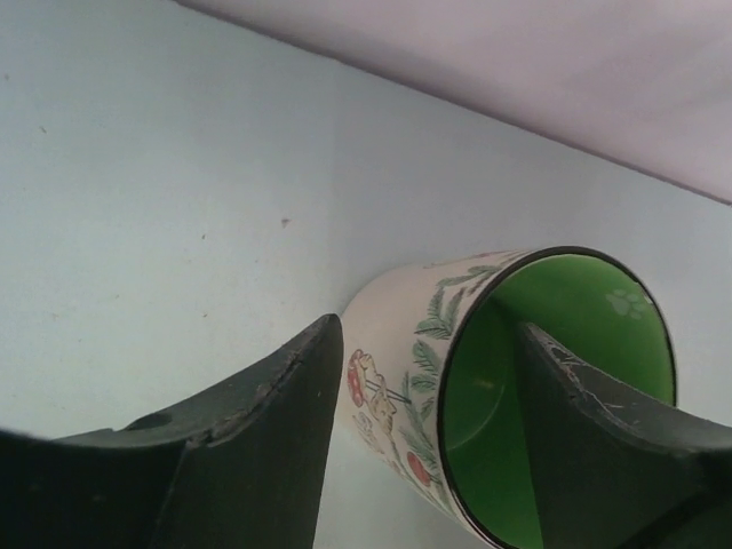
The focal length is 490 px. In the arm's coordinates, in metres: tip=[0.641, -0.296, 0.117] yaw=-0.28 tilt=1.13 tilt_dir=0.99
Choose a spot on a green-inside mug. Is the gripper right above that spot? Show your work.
Green-inside mug: at (426, 403)
Spot straight below the gripper: (423, 334)
Error right in the image ≈ 0.000 m
Error up in the image ≈ -0.020 m
Image right, in the arm's axes = (cos(yaw), sin(yaw)) = (cos(-0.28), sin(-0.28)) = (0.961, -0.276)
Image up, in the arm's axes = (-sin(yaw), cos(yaw)) = (0.276, 0.961)
Move = error right × image right + error up × image up = 0.000 × (0.961, -0.276) + (-0.020) × (0.276, 0.961) = (-0.006, -0.019) m
Goal = tip + move = (0.641, -0.296) + (-0.006, -0.019) = (0.635, -0.315) m
Length of the move = √((-0.006)² + (-0.019)²) = 0.01992 m
Lined up (within 0.02 m)? 0.01992 < 0.02, so yes
